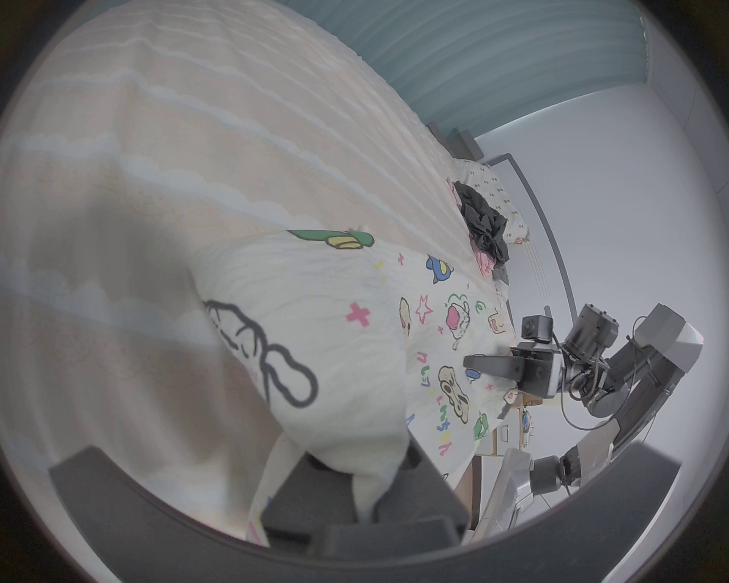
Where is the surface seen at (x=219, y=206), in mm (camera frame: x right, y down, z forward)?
(-83, -49, 92)

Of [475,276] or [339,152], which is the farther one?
[475,276]

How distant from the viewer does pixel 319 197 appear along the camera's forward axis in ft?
0.50

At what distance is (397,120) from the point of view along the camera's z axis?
440 mm

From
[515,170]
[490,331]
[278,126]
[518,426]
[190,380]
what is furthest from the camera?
[515,170]

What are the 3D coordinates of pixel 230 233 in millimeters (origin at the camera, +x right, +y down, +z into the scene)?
(-75, -32, 95)

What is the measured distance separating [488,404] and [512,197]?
61.58 inches

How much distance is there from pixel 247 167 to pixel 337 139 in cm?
13.9

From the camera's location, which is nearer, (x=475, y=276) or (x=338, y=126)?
(x=338, y=126)

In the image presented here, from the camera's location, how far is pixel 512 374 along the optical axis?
0.17 meters

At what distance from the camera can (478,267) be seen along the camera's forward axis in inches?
25.55

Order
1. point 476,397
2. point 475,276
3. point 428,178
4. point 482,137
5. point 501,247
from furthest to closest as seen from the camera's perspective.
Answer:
point 482,137 > point 501,247 > point 475,276 > point 428,178 > point 476,397

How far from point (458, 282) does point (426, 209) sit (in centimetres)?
18.0

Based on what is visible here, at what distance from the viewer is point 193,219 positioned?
80 mm

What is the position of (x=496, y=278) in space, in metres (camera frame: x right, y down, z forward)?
(0.695, -0.068, 0.913)

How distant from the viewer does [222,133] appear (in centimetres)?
9.7

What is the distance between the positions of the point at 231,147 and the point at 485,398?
319mm

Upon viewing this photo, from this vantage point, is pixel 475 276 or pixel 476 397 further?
pixel 475 276

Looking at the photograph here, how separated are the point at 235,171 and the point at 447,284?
23.9cm

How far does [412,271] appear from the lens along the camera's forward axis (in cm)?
18.8

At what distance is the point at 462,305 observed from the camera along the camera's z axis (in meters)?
0.25

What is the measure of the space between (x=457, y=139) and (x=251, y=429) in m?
2.08

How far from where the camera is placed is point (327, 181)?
0.17 m
